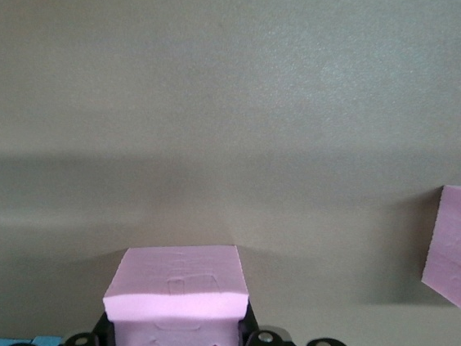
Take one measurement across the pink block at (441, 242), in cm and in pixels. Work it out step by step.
Real size ≈ 5.5 cm
Endpoints: (441, 195), (441, 294)
Size in pixels = 294 - 195 = 99 px
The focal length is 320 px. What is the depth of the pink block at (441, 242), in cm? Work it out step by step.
Distance = focal length * real size / size in pixels = 320 * 5.5 / 99 = 17.8 cm
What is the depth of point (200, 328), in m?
0.129
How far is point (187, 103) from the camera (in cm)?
16.5
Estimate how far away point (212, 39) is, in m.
0.159
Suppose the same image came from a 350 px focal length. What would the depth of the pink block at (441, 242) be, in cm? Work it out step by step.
Distance = focal length * real size / size in pixels = 350 * 5.5 / 99 = 19.4 cm
